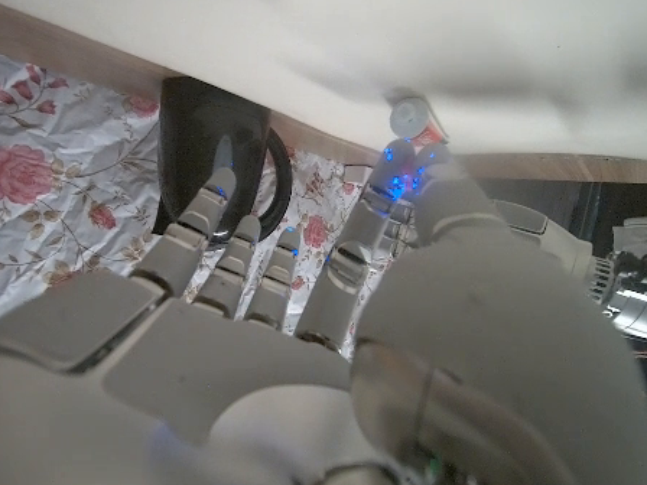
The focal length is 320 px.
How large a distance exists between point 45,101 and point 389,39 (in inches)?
19.83

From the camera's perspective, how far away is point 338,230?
933mm

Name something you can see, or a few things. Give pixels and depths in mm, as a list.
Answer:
- kettle (215, 142): 408 mm

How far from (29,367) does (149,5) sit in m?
0.259

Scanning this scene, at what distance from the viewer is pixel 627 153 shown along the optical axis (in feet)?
1.545

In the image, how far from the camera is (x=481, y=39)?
9.22 inches

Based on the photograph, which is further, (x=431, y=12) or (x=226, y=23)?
(x=226, y=23)

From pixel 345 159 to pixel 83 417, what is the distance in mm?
866

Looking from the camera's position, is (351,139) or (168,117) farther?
(351,139)

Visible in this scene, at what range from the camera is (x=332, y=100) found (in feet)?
1.239

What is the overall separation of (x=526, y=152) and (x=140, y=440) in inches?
23.36

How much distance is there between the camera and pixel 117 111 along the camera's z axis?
506 mm

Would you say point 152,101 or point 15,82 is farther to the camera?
point 152,101

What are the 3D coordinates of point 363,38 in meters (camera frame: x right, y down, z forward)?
(0.027, -0.138, 0.242)

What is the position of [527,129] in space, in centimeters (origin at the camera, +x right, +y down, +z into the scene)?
(23.3, -12.1, 40.8)

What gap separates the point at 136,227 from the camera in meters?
0.543

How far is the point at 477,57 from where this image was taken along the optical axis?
25.8 centimetres

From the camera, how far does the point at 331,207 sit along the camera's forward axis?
2.991 ft
